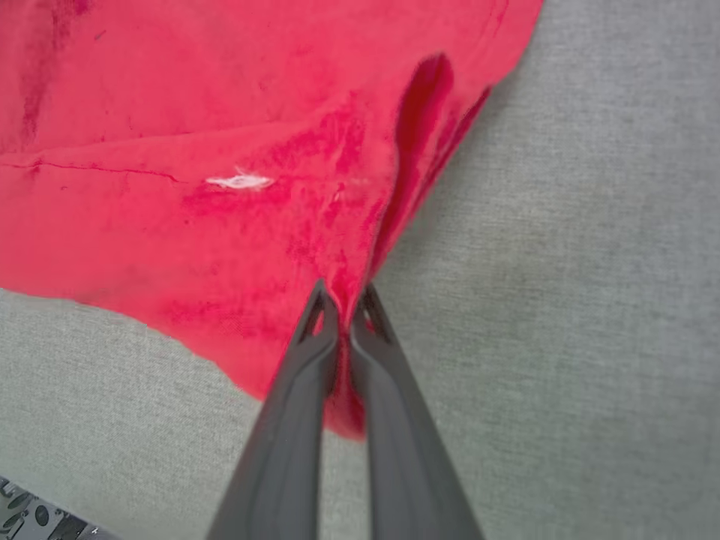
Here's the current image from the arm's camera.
What's the camera depth reading for the surface at (600,107)? Round it. Answer in a sentence. It's about 0.14 m away.
From where this photo was taken, how far away is the red garment seen at (173,173)? Round it. Tell me briefly. Roughly 0.16 m.
Depth of the surface at (412,46) from the viewer? Round it. Tell me briefly. Roughly 0.15 m.
